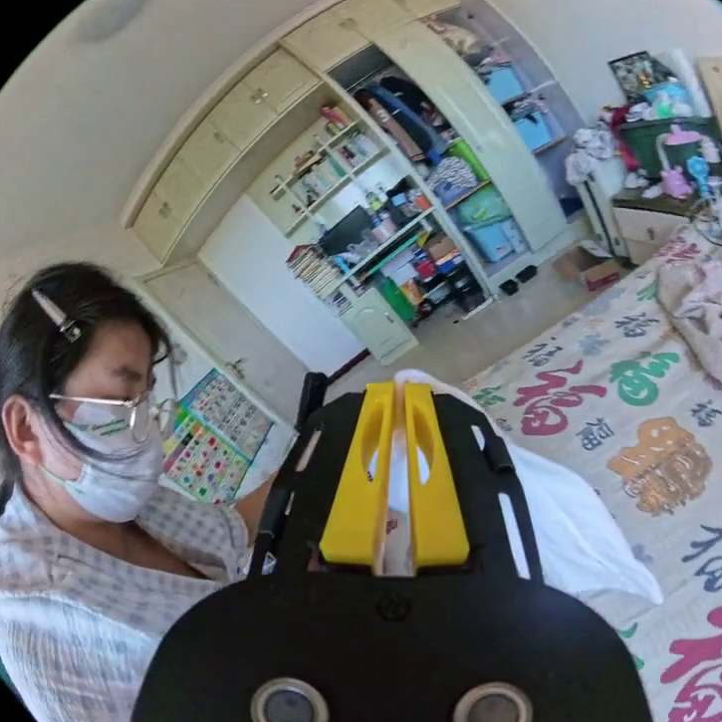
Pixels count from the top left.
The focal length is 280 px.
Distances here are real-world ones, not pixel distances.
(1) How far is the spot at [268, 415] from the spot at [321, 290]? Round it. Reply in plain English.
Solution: About 115 cm.
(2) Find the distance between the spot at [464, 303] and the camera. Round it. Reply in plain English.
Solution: It's 209 cm away.
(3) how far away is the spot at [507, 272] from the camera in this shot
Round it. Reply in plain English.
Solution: The camera is 198 cm from the spot at [507, 272].
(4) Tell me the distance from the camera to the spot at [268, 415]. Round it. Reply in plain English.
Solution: 236 cm or so.
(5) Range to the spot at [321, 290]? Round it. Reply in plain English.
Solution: Maybe 221 cm.
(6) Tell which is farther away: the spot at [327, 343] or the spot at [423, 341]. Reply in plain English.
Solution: The spot at [327, 343] is the farther one.
